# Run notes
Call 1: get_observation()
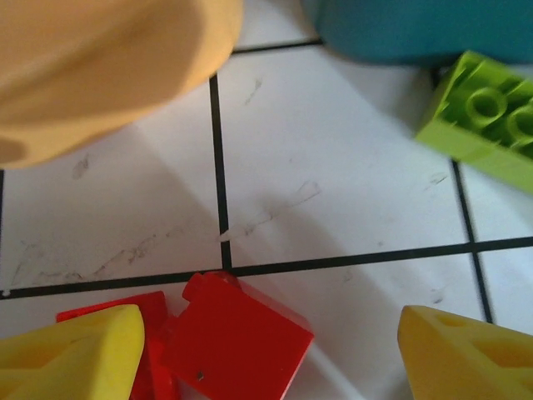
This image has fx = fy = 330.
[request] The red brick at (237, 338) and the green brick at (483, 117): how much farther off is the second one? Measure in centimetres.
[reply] 2.3 centimetres
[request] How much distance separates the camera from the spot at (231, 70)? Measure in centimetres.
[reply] 15.1 centimetres
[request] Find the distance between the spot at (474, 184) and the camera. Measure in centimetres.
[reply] 13.6 centimetres
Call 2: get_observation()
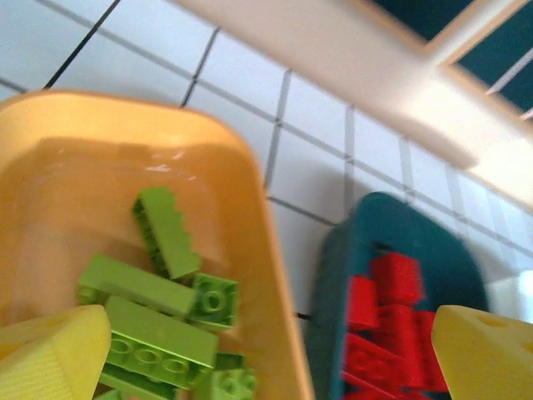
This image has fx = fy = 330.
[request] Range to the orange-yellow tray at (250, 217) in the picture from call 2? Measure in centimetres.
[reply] 23.5 centimetres
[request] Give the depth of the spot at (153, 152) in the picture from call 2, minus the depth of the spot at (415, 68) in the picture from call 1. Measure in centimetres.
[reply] 10.3 centimetres
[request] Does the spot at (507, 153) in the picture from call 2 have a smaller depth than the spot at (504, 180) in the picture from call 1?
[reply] no
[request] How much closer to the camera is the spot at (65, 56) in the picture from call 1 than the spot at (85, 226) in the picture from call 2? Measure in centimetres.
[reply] 13.8 centimetres
